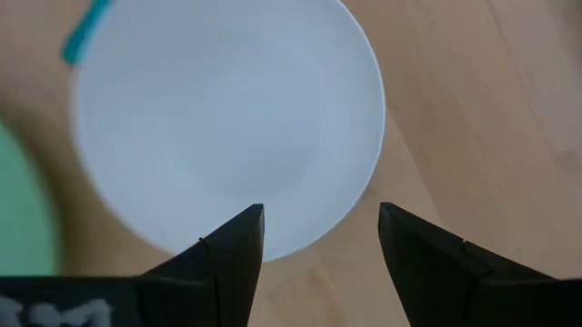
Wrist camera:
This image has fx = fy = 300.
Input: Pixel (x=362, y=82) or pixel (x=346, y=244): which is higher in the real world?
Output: It's pixel (x=362, y=82).
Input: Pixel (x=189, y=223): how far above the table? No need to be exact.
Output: Its height is 34 mm.
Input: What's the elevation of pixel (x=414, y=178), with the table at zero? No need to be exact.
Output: Its height is 0 mm.
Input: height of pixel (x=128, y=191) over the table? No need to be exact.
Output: It's 45 mm up.
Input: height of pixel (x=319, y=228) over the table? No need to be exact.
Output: Its height is 56 mm.
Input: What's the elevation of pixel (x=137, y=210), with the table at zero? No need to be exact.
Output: Its height is 47 mm.
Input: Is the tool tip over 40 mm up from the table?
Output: Yes.
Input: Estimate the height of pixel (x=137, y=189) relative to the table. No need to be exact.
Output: It's 40 mm up.
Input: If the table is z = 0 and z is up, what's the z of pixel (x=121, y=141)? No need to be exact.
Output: It's 38 mm up.
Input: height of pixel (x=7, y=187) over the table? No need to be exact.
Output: Its height is 22 mm.
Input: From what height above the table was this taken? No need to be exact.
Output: The camera is at 206 mm.
